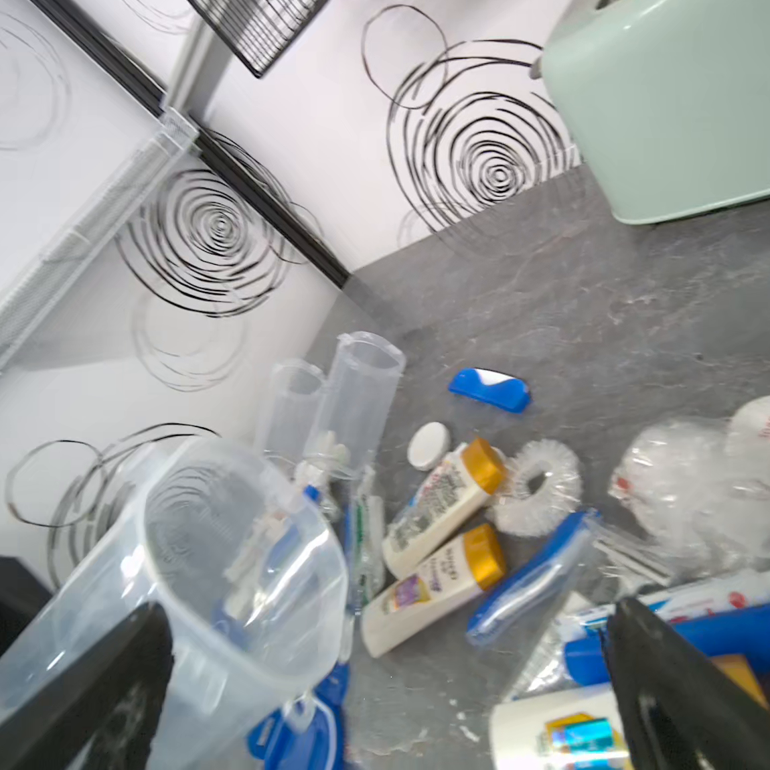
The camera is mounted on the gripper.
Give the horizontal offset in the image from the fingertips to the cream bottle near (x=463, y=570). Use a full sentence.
To line the gripper up with the cream bottle near (x=463, y=570), it needs to move 4.8 cm right.
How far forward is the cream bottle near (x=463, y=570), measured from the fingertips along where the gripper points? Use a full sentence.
Projected onto the approach axis, the distance from the fingertips to the cream bottle near (x=463, y=570) comes to 15.0 cm.
